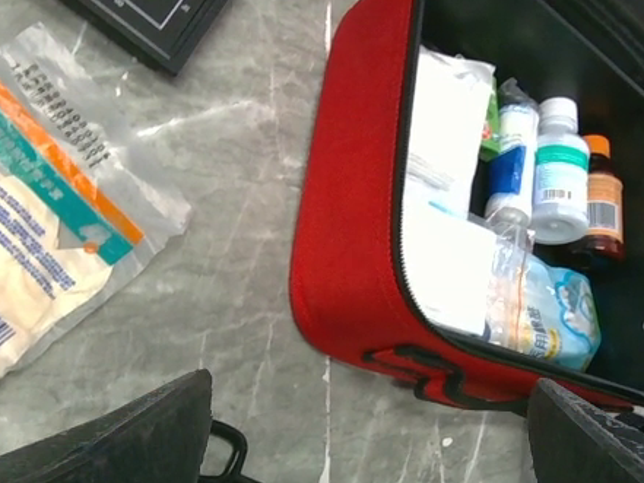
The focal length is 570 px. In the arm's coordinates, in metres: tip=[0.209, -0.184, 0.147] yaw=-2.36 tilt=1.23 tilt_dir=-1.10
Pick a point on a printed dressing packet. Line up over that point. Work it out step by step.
Printed dressing packet: pixel (50, 207)
Going straight down, the gripper lands at: (178, 411)
Gap right in the picture ≈ -0.061 m
Gap up in the picture ≈ 0.078 m
Picture right, in the arm's axes = (cos(yaw), sin(yaw)) = (cos(-2.36), sin(-2.36)) = (-0.710, -0.704)
Picture up, in the arm's axes = (-sin(yaw), cos(yaw)) = (0.704, -0.710)
Move = gap right · picture right + gap up · picture up = -0.061 · (-0.710, -0.704) + 0.078 · (0.704, -0.710) = (0.098, -0.012) m
New position = tip + move = (0.209, -0.184) + (0.098, -0.012) = (0.307, -0.196) m
Distance to move = √(0.098² + (-0.012)²) = 0.099 m
Lined up before moving (within 0.02 m)? 0.099 ≥ 0.02, so no
